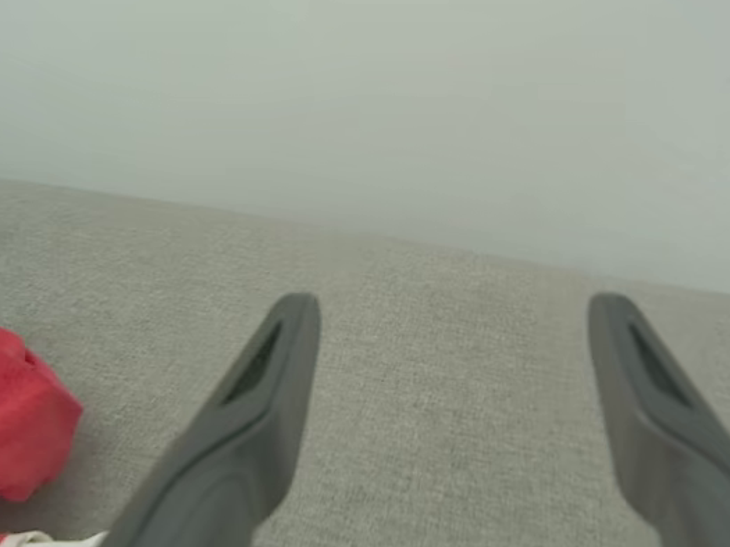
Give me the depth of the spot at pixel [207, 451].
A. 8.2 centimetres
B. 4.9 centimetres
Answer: A.
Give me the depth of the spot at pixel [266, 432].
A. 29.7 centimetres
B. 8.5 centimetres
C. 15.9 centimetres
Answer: B.
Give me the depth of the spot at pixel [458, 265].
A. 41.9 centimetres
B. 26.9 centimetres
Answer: A.
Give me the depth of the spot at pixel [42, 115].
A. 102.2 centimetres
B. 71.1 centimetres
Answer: B.
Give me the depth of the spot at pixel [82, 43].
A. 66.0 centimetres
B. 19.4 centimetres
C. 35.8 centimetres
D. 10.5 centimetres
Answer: A.
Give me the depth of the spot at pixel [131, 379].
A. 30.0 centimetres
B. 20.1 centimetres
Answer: A.
